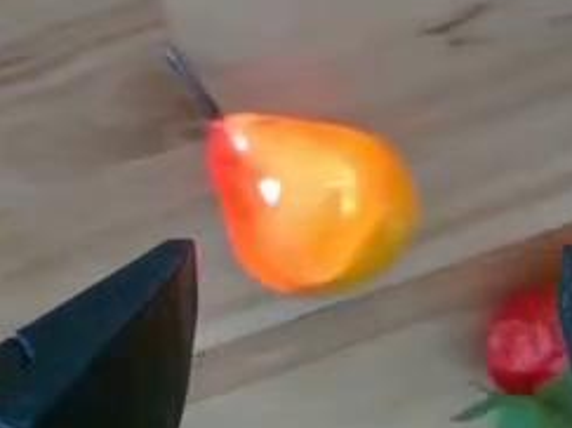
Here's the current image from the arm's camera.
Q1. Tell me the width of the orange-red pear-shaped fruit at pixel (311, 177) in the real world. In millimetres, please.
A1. 32 mm

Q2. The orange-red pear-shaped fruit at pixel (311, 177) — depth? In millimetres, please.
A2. 118 mm

